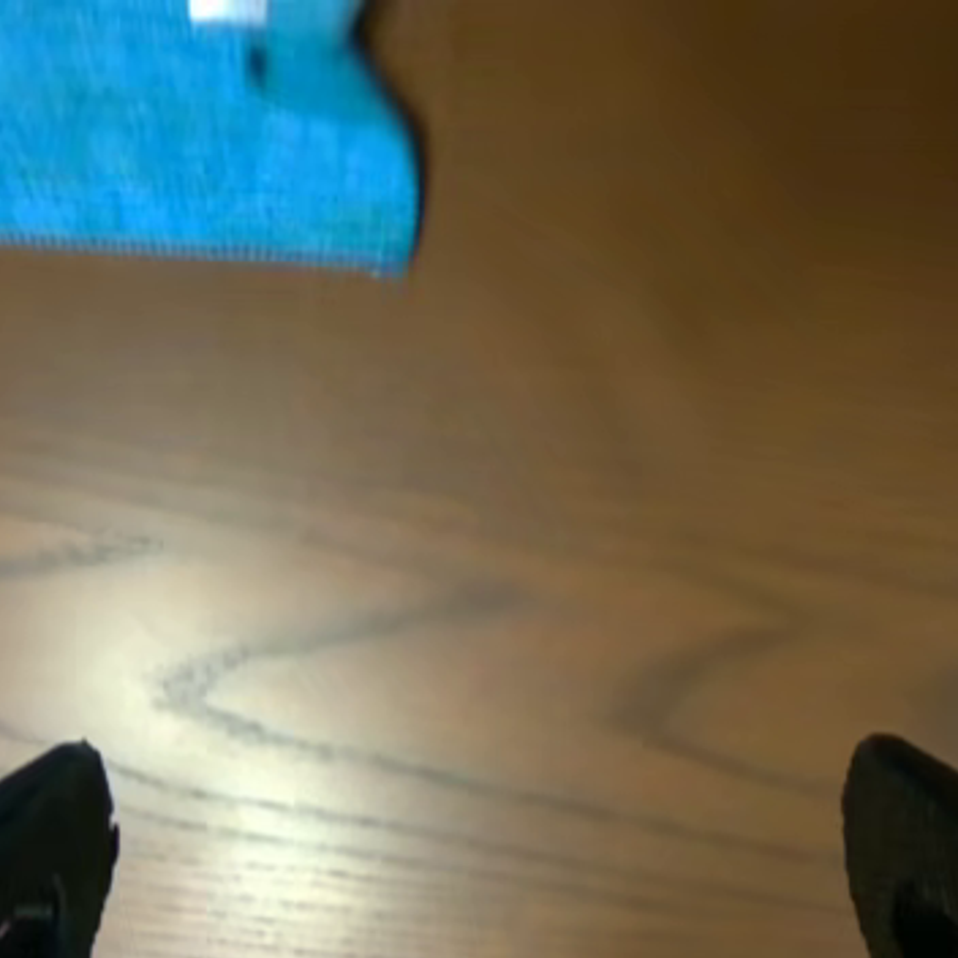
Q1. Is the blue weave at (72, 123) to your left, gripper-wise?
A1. yep

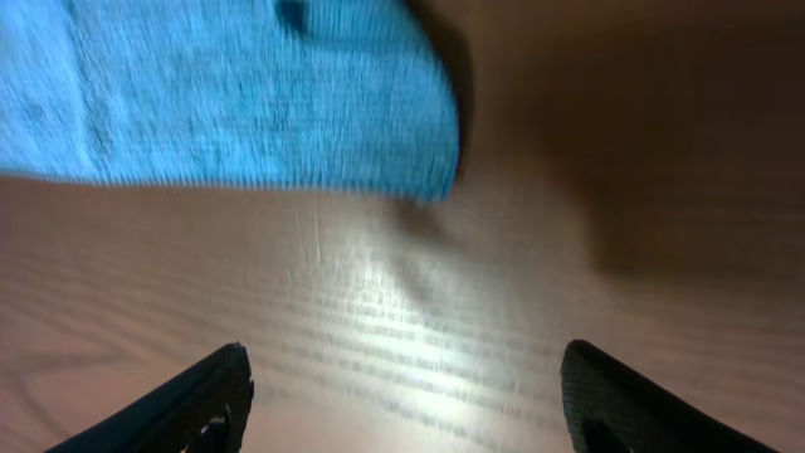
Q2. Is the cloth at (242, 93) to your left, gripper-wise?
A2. yep

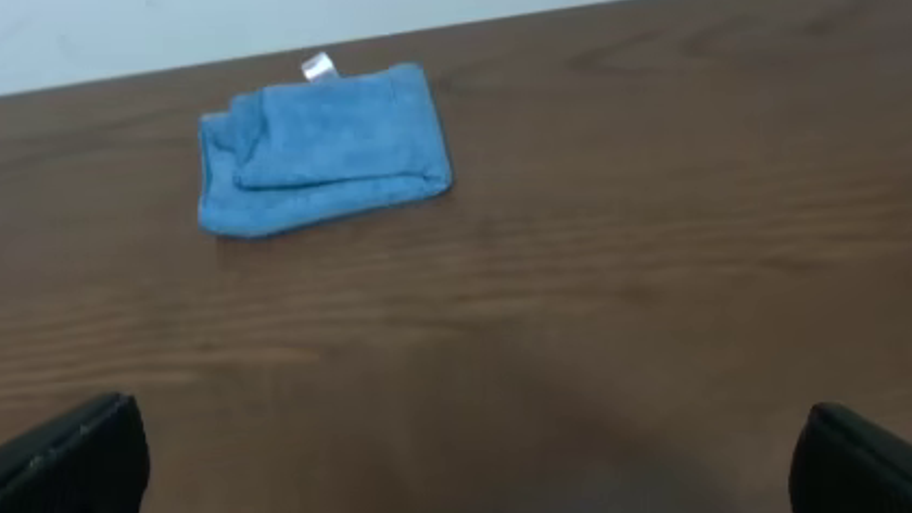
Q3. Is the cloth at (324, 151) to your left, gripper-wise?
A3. yep

